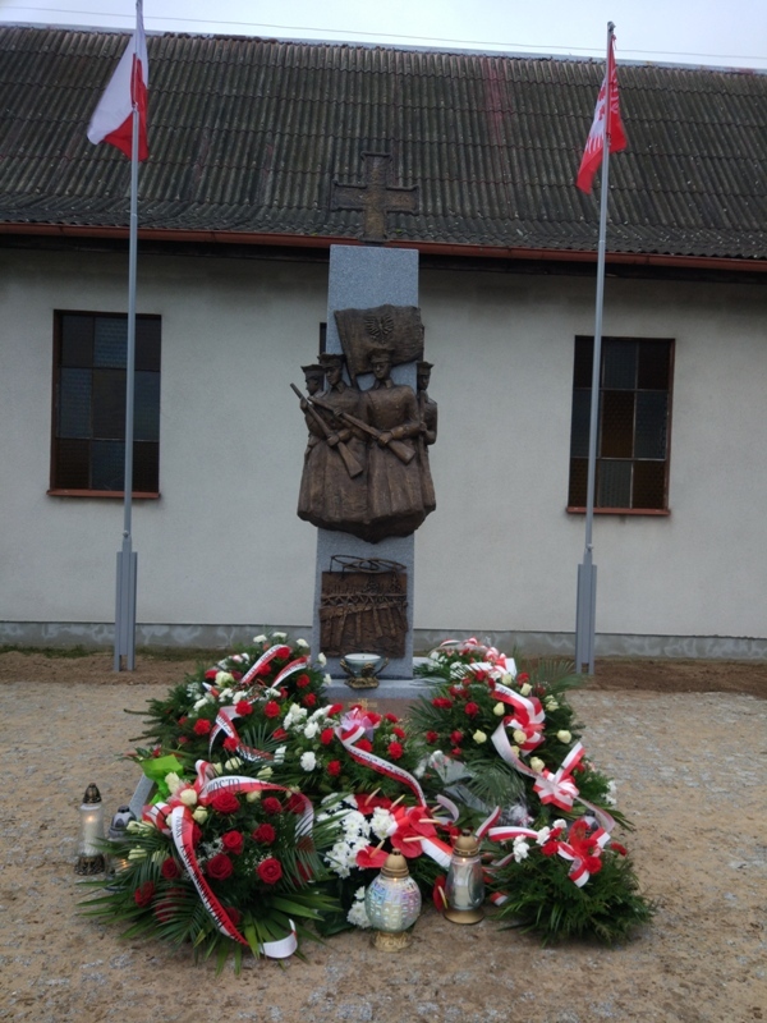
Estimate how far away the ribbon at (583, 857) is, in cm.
305.0
